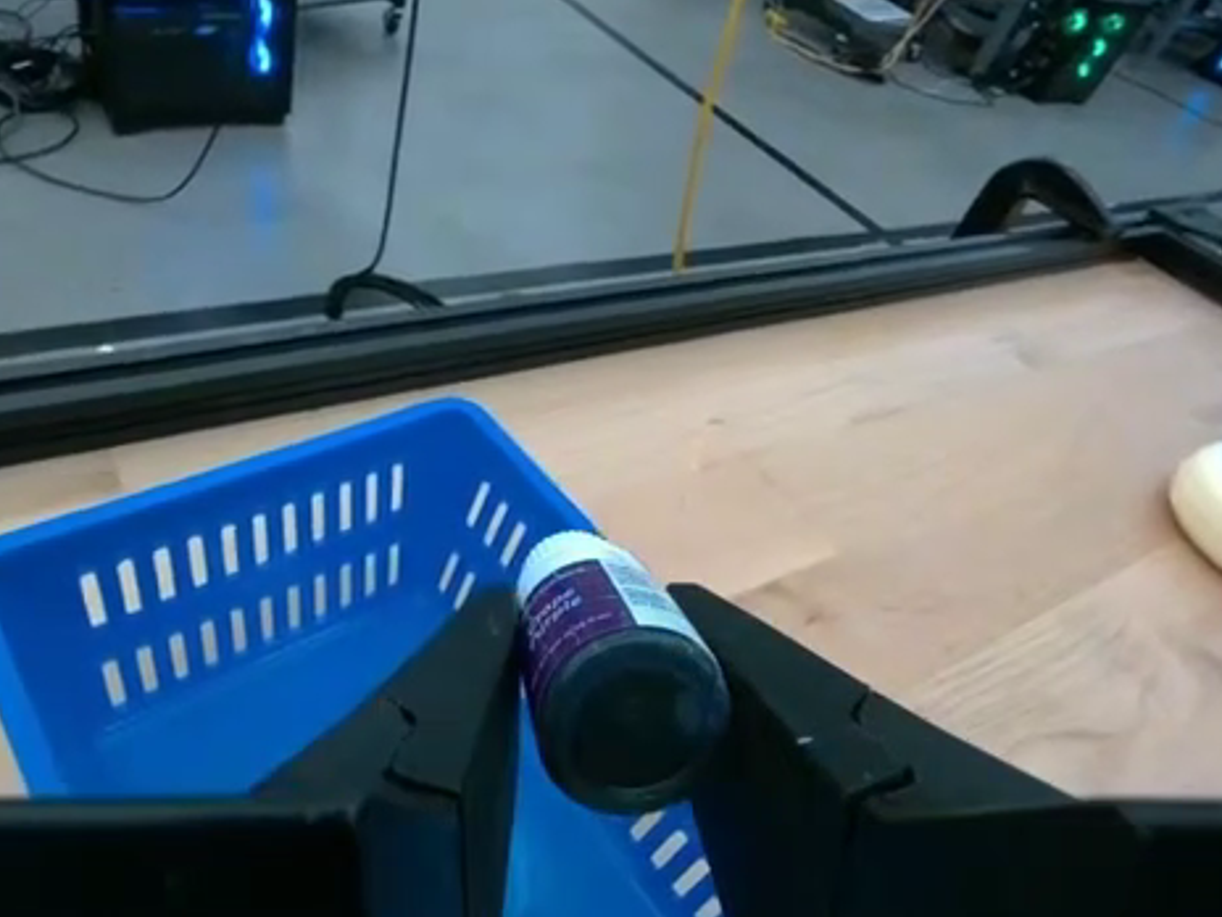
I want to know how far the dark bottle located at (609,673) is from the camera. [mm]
about 79 millimetres
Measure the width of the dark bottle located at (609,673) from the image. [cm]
about 2 centimetres
